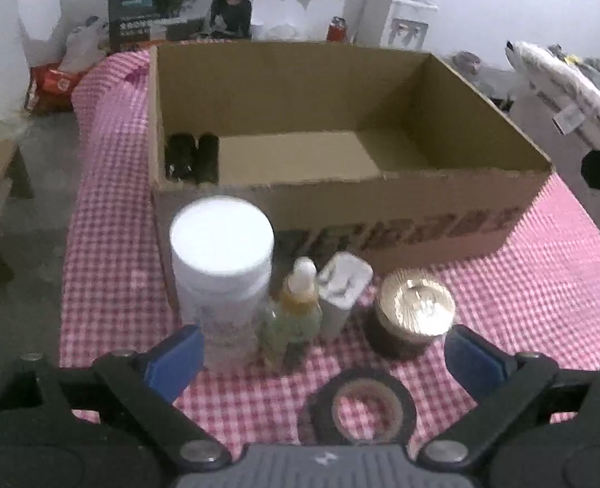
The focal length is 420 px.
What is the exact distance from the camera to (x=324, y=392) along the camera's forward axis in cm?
24.8

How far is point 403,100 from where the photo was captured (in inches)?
18.04

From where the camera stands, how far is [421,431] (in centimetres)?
24.8

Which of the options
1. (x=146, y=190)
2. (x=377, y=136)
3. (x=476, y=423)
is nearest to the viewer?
(x=476, y=423)

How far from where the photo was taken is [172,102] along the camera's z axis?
1.282ft

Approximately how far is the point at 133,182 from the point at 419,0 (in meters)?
1.746

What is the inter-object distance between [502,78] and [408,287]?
2295mm

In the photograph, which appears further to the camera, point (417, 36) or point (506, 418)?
point (417, 36)

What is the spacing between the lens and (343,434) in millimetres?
230

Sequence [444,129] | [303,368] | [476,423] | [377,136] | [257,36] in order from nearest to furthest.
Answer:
1. [476,423]
2. [303,368]
3. [444,129]
4. [377,136]
5. [257,36]

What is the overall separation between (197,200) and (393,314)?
14.1 cm

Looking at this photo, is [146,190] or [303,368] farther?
[146,190]

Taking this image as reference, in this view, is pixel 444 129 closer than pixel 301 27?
Yes

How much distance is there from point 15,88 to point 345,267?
1444 millimetres

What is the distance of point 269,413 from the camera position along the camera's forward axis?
0.810 feet

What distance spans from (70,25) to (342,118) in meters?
1.655

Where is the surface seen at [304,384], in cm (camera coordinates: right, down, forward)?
(0.2, 9.2, 26.4)

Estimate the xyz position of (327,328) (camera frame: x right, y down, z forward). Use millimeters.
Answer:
(18, 57, 277)

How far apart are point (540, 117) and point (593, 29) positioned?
2203 millimetres

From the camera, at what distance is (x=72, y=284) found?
0.941ft

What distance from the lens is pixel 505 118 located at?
1.095ft

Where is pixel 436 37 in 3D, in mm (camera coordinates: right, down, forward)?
(720, -1105, 1954)

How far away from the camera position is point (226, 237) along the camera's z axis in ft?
0.661
